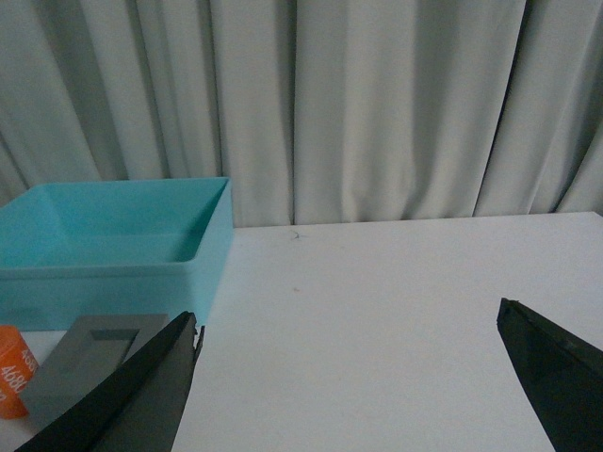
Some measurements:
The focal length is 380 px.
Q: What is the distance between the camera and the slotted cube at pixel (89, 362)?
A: 33.4 cm
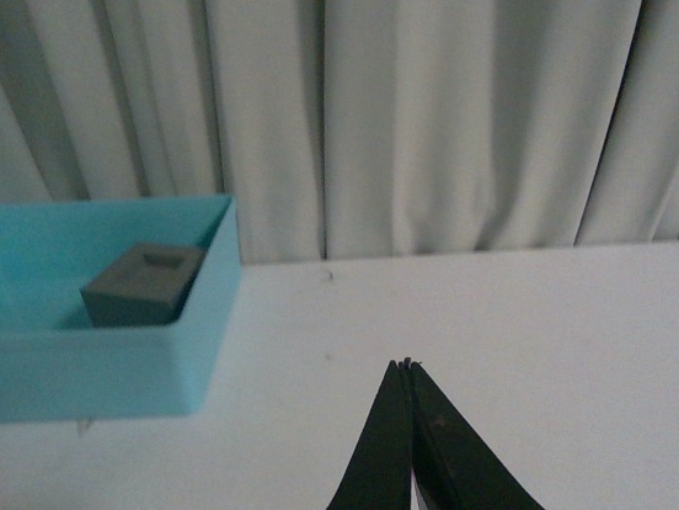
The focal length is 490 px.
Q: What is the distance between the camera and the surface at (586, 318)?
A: 51.2 cm
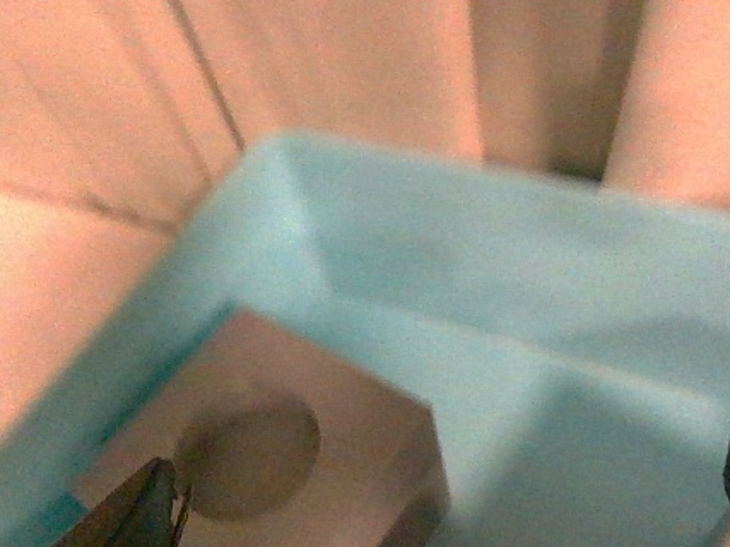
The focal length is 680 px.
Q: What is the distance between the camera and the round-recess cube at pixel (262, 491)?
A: 21.0 cm
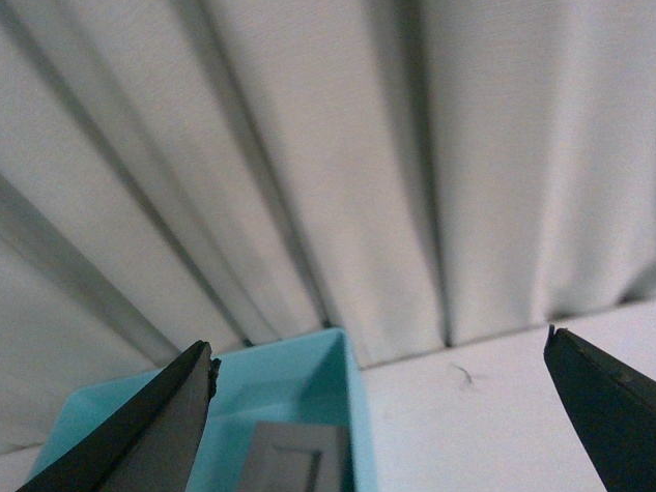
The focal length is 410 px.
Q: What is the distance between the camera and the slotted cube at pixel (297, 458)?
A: 32.1 cm
